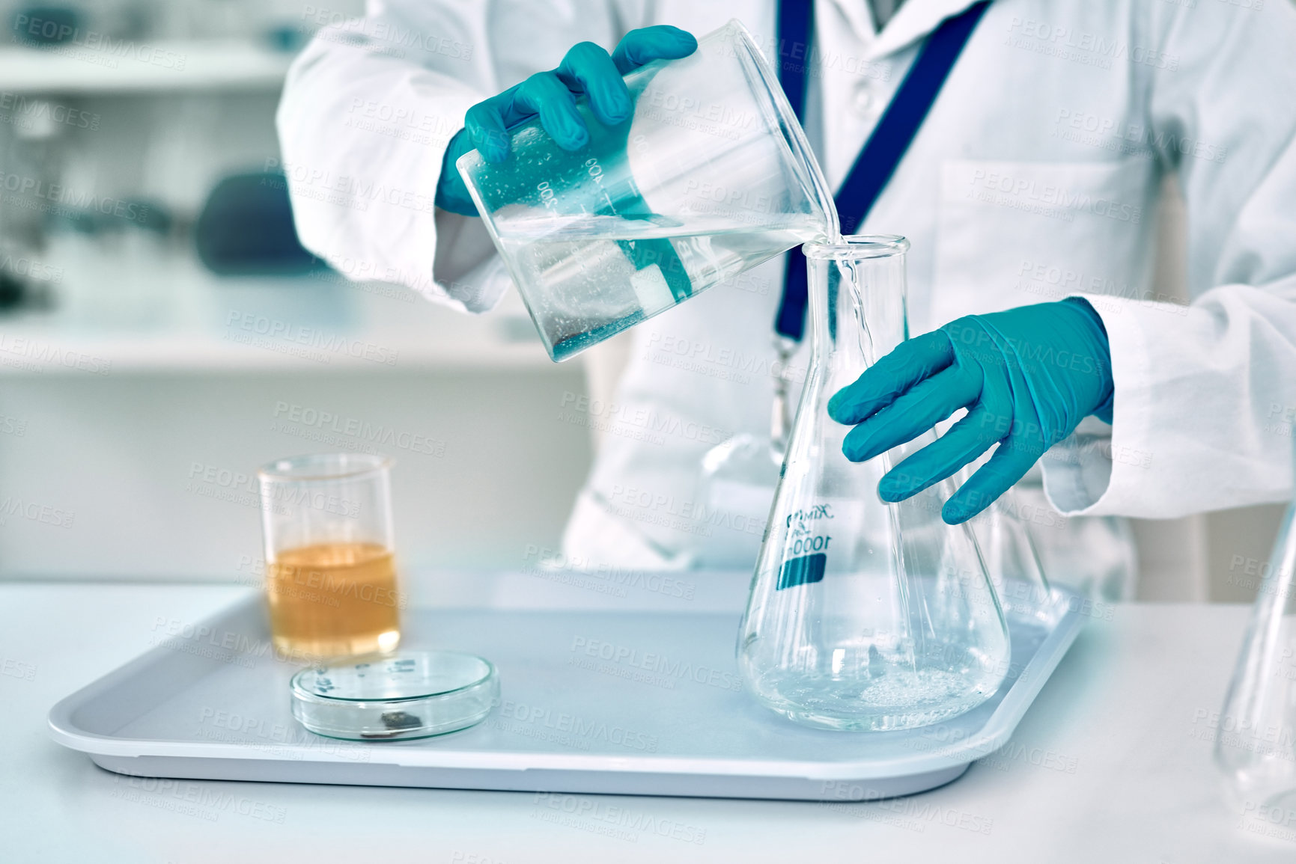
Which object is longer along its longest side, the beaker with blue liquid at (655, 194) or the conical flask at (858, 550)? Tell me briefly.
The conical flask, I'd say.
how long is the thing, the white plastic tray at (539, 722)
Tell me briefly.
Best guess, 0.440 m.
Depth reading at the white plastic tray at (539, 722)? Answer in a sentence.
The white plastic tray at (539, 722) sits about 0.833 m away.
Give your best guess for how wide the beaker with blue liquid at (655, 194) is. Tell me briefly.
Something like 0.102 m.
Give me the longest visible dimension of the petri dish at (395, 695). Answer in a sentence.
That's around 0.091 m.
